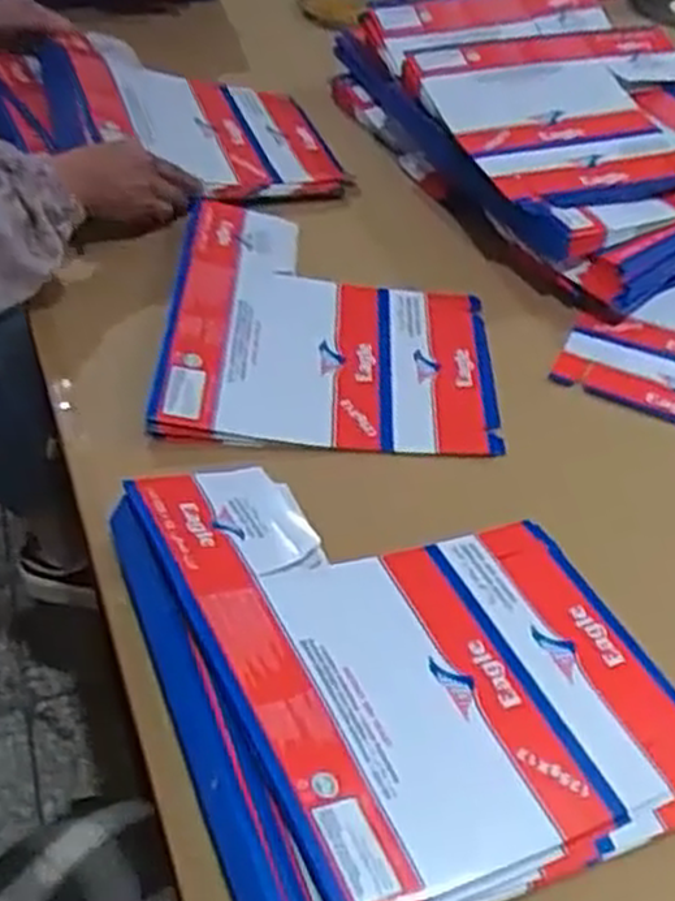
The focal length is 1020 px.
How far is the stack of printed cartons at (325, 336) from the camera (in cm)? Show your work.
Opposite edges: (157, 360), (496, 389)
True size ≈ 32.6 cm
Size in pixels = sqrt((496 - 157)^2 + (389 - 360)^2) = 340 px
Depth = focal length * true size / size in pixels = 1020 * 32.6 / 340 = 97.8 cm
